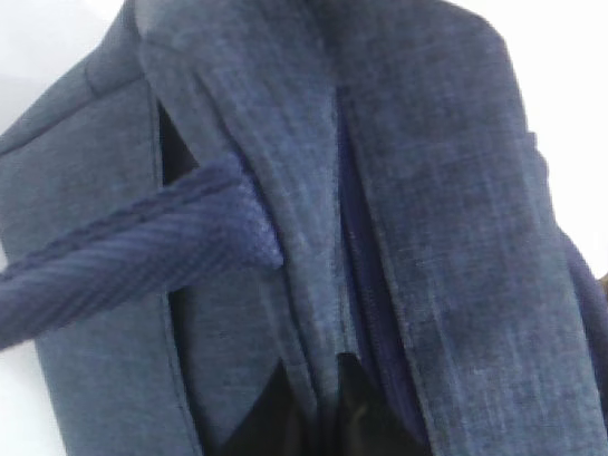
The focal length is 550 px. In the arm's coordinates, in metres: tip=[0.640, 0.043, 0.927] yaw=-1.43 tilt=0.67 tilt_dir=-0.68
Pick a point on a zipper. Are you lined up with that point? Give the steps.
Zipper: at (357, 223)
Where the gripper would land if it went straight down: (140, 342)
Offset right in the picture ≈ 0.003 m
Offset up in the picture ≈ 0.040 m
Picture right, in the arm's axes = (cos(yaw), sin(yaw)) = (cos(-1.43), sin(-1.43)) = (0.140, -0.990)
Picture up, in the arm's axes = (-sin(yaw), cos(yaw)) = (0.990, 0.140)
Move = offset right × picture right + offset up × picture up = 0.003 × (0.140, -0.990) + 0.040 × (0.990, 0.140) = (0.040, 0.003) m
New position = tip + move = (0.640, 0.043) + (0.040, 0.003) = (0.680, 0.046) m
Distance to move = √(0.040² + 0.003²) = 0.040 m
Lined up (within 0.02 m)? 0.040 ≥ 0.02, so no
